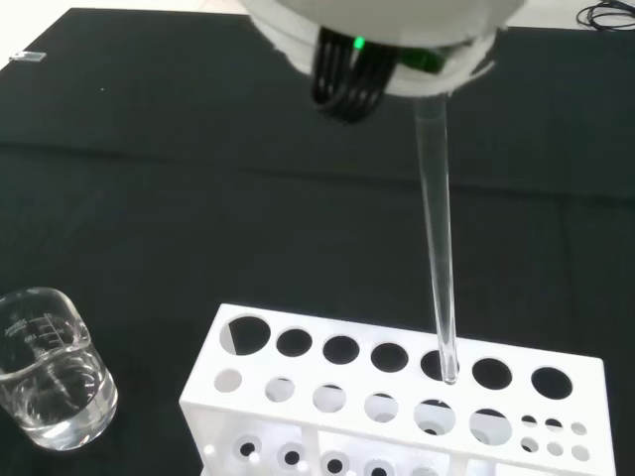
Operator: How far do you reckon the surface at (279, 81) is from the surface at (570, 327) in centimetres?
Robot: Roughly 45.8 cm in a straight line.
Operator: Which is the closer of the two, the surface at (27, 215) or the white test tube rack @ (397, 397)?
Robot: It's the white test tube rack @ (397, 397).
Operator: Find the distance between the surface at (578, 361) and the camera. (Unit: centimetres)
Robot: Looks like 34.7 cm.
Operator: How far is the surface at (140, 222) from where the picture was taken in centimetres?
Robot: Somewhere near 58.0 cm.
